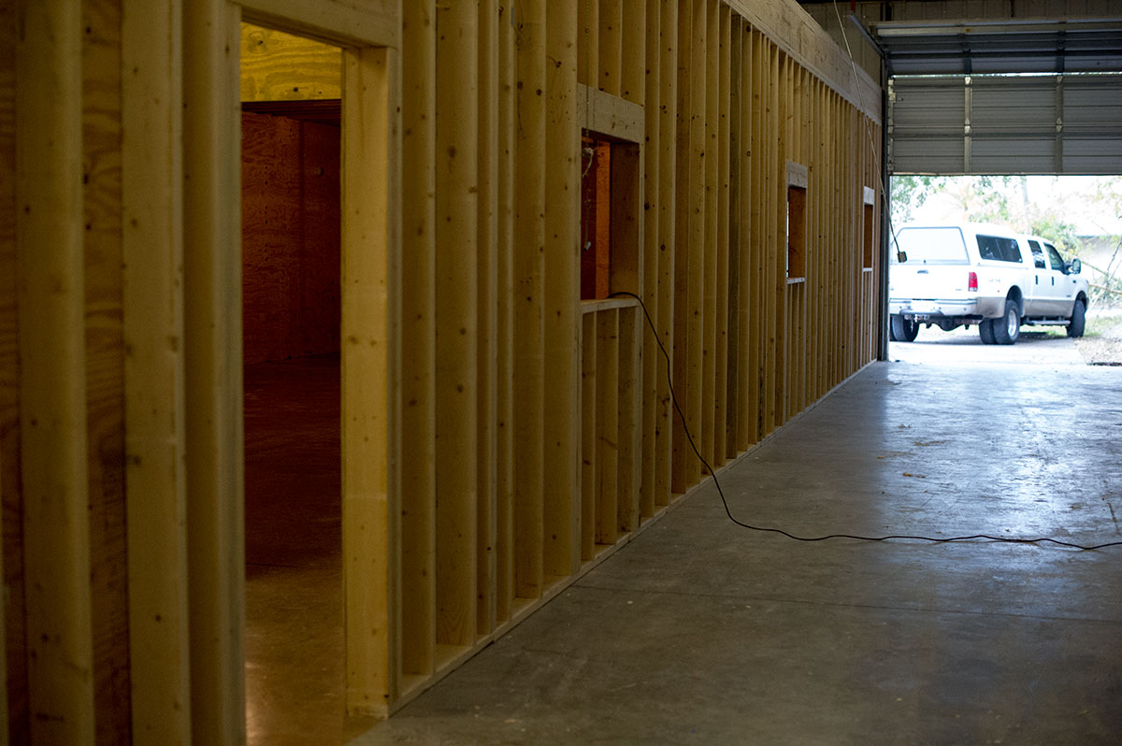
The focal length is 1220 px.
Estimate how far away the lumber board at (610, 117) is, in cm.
628.1
